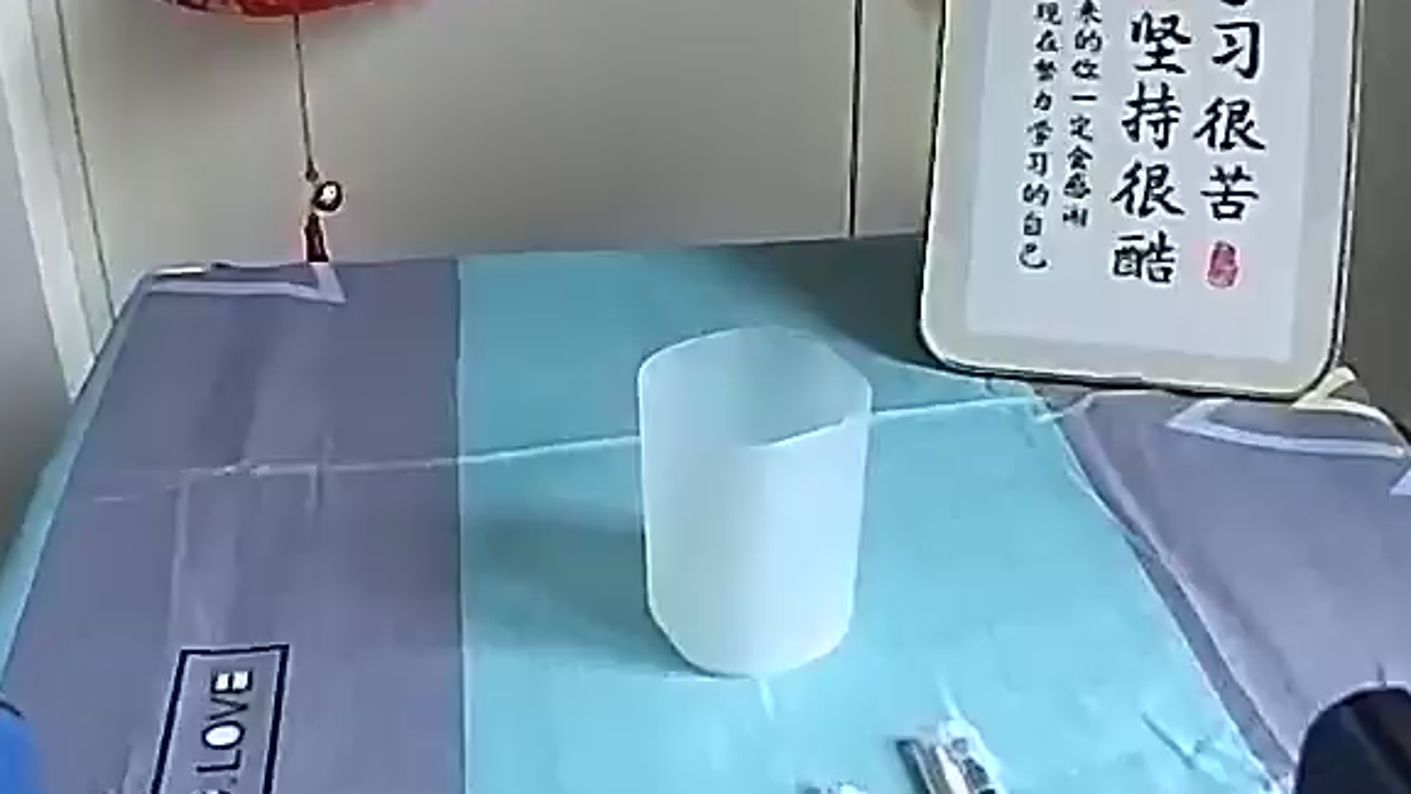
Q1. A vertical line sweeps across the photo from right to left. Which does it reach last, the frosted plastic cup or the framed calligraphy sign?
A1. the frosted plastic cup

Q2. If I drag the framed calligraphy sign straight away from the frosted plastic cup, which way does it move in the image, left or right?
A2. right

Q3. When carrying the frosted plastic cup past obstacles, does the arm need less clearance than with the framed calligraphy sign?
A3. yes

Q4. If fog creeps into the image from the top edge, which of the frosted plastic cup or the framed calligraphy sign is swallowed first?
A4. the framed calligraphy sign

